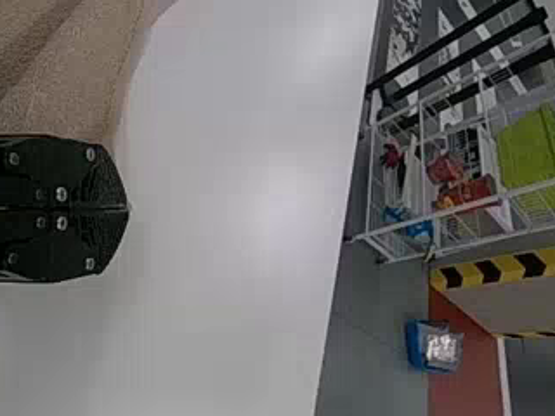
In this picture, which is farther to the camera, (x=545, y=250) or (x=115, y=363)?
(x=545, y=250)

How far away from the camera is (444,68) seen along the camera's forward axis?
2.357 metres

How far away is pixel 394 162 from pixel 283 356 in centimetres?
180.0

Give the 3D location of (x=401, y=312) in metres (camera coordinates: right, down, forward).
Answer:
(0.613, 0.523, 1.915)

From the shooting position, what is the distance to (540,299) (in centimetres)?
203.1

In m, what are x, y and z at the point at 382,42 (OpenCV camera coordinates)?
(0.771, -1.229, 2.825)

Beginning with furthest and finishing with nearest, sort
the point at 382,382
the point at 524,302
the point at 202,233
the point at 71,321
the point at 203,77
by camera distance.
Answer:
1. the point at 524,302
2. the point at 382,382
3. the point at 203,77
4. the point at 202,233
5. the point at 71,321

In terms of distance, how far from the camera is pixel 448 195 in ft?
5.258

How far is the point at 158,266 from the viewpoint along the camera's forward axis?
255 millimetres

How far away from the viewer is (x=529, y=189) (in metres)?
1.289

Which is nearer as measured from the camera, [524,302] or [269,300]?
[269,300]

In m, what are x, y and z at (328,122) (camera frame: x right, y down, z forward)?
(0.060, -0.103, 0.456)

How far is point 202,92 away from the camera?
1.098 ft

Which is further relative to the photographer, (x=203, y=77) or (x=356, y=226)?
(x=356, y=226)

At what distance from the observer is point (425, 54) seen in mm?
2098

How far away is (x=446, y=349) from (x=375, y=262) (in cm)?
50.8

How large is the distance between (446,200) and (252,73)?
139.2 centimetres

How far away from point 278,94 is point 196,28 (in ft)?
0.349

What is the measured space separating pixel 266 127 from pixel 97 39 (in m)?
0.168

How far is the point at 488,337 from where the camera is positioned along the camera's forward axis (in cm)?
252.1

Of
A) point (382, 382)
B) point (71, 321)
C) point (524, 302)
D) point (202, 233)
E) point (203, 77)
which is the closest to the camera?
point (71, 321)

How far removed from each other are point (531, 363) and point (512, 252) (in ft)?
5.063

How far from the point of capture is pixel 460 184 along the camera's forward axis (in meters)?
1.612
